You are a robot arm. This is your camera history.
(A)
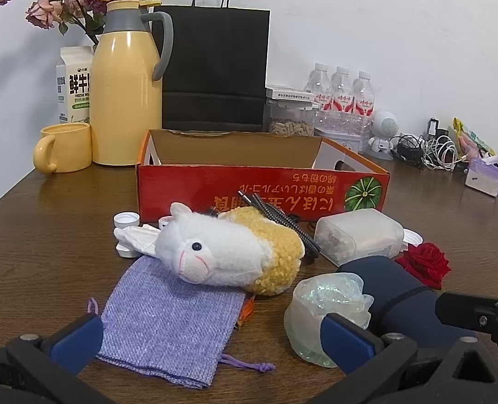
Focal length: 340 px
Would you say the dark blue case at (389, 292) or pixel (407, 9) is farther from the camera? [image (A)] Pixel (407, 9)
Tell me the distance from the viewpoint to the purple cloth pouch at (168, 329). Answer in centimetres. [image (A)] Roughly 21.6 centimeters
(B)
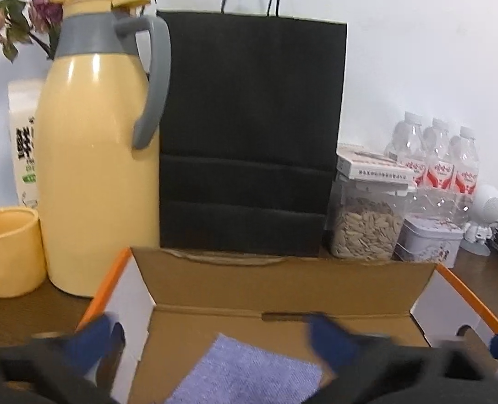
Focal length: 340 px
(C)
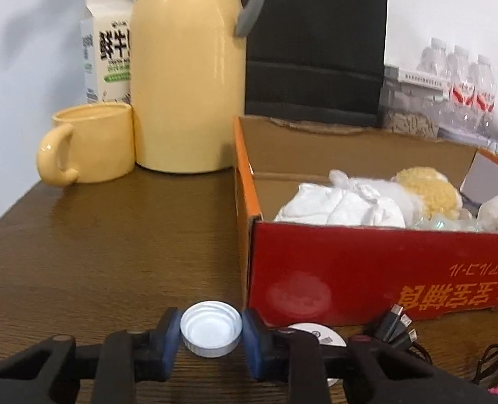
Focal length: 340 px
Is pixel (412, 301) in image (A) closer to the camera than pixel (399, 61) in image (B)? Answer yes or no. Yes
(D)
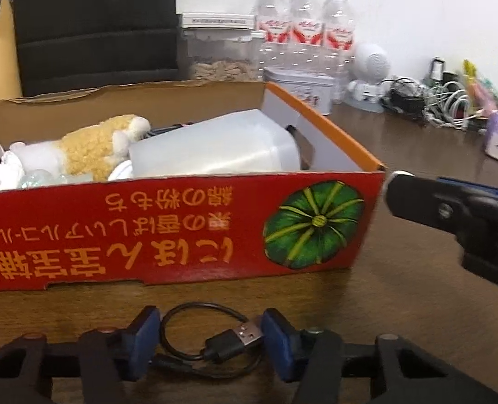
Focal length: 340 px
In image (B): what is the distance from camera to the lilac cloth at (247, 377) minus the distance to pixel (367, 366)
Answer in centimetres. Roughly 16.7 centimeters
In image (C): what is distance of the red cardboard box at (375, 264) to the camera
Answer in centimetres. Roughly 16.3 centimeters
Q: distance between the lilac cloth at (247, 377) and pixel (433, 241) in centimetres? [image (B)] Roughly 37.1 centimeters
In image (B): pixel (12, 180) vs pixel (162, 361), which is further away Pixel (12, 180)
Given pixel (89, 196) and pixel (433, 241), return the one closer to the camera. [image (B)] Pixel (89, 196)
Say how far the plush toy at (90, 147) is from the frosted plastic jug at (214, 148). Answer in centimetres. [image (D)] Roughly 9.4 centimeters
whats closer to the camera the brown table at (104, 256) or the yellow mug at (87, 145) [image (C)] The brown table
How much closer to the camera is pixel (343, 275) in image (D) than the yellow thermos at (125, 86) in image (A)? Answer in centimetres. 33.4 centimeters
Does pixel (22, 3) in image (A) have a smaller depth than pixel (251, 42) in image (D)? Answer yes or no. No
